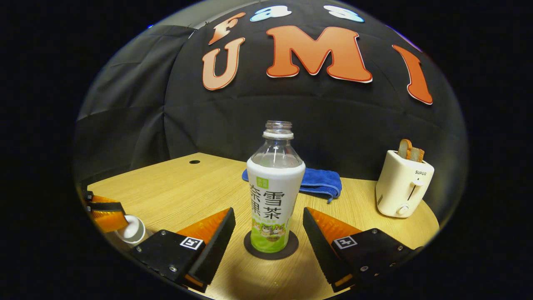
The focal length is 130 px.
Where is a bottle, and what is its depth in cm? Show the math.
Location: (275, 196)
Edge pixels: (248, 180), (298, 192)
Apparent span = sqrt((298 - 248)**2 + (192 - 180)**2) = 51 px
True span ~ 4.9 cm
Distance = focal length * true span / apparent span = 130 * 4.9 / 51 = 12.5 cm
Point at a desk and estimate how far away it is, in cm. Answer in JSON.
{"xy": [183, 183], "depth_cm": 39.6}
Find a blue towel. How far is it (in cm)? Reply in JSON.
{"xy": [321, 181], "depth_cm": 34.9}
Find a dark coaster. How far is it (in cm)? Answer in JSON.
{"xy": [291, 246], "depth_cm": 17.6}
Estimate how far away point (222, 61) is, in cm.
47.7
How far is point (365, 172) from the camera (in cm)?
39.5
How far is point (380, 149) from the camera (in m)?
0.332
